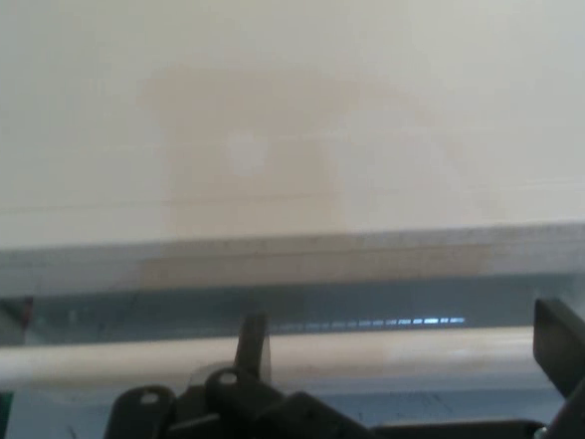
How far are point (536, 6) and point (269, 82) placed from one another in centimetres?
14.6

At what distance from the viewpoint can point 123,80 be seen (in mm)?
309

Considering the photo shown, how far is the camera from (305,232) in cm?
26.5

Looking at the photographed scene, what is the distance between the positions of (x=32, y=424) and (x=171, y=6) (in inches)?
15.47

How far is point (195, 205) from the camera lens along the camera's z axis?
27.2 centimetres

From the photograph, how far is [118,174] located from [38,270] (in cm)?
5.9

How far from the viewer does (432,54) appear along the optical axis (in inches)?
12.02

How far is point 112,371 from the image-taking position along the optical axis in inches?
10.61

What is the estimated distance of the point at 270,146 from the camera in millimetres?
284

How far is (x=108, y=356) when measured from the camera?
0.886 feet

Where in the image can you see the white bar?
[118,361]

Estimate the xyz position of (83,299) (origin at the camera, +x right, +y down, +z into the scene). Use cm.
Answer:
(-11.9, 4.5, 34.4)

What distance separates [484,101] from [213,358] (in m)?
0.175

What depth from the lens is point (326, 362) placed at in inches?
10.42

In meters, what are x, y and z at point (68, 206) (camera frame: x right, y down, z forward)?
(-0.102, -0.006, 0.274)
